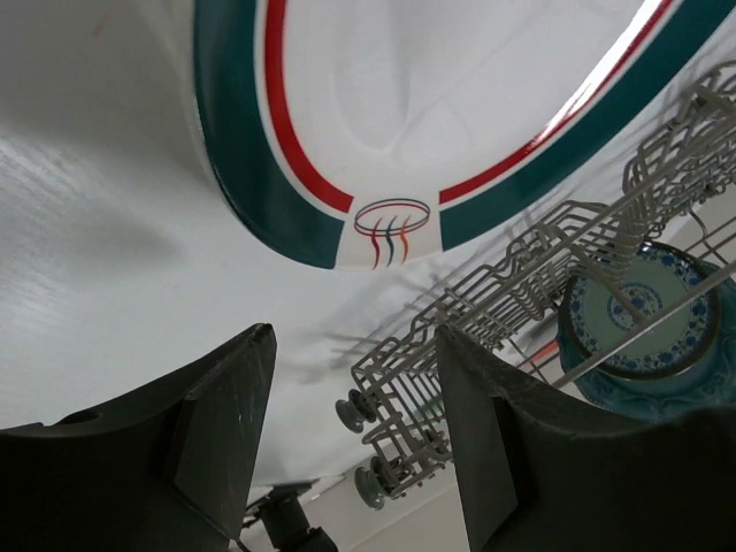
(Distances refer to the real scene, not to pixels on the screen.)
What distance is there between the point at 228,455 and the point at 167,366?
0.406 ft

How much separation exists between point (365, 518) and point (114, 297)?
3.120 ft

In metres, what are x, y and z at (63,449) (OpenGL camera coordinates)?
(-0.034, -0.018, -0.049)

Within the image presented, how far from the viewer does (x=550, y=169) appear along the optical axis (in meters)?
0.204

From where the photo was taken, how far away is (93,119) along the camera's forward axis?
0.336 feet

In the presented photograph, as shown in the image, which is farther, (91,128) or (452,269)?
(452,269)

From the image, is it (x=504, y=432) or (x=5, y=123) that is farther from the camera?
(x=5, y=123)

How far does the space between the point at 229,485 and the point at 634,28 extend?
0.674 feet

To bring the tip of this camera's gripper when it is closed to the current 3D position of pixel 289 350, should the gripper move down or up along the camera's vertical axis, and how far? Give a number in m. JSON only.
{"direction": "down", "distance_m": 0.024}

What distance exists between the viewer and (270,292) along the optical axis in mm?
204

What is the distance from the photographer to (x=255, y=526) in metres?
0.809

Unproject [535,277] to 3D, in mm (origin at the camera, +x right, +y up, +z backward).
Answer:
(152, 4, -416)

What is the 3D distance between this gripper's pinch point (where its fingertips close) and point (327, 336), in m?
0.136

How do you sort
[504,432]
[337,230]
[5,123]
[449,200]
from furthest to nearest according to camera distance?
[449,200]
[337,230]
[5,123]
[504,432]

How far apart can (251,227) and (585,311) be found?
1.530 ft

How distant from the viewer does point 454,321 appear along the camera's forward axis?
36.5 cm

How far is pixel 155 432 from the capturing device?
0.069 metres

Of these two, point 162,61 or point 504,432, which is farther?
point 162,61

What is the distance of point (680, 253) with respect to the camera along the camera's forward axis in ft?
1.536

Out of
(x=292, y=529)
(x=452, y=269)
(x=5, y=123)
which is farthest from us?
(x=292, y=529)

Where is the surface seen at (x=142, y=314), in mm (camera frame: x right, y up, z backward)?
(-87, -12, -169)

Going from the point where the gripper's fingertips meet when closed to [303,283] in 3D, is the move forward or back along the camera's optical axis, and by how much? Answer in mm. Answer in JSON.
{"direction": "forward", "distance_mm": 63}

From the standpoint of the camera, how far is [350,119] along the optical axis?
13.8 cm

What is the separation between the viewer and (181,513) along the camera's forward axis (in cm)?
7.7

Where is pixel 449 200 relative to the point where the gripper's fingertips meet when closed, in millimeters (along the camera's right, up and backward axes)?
(39, 51, -43)

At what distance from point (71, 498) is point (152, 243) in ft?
0.334

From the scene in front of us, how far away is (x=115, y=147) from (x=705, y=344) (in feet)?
1.773
